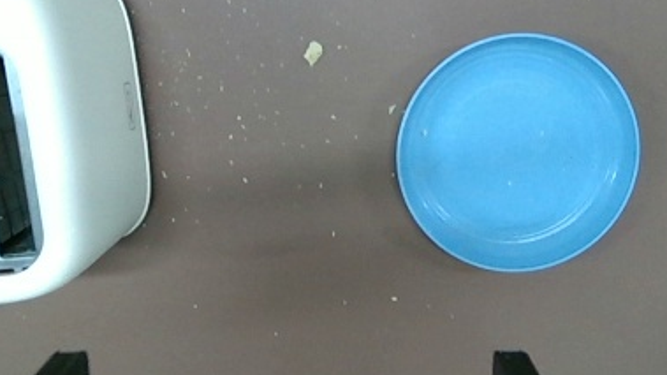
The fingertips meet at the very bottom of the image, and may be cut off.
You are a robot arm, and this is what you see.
<question>Alignment to the toaster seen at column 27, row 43, two components please: lateral and vertical. (in centimetres)</question>
<answer>left: 17.9, up: 8.0</answer>
<question>how much do we translate the arm in the plane normal to the approach direction to target the blue plate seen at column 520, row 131
(in centimetres)</question>
<answer>right: 16.3, up: 0.7</answer>
<question>How far to go forward till I'm level with the toaster in centimetres? Leave out the unit.</question>
<answer>25.8</answer>
<question>How far in front of the tool tip does the blue plate sit along the tool axis, ignoring sideways offset in centimetres? Leave out the unit.</question>
<answer>40.9</answer>
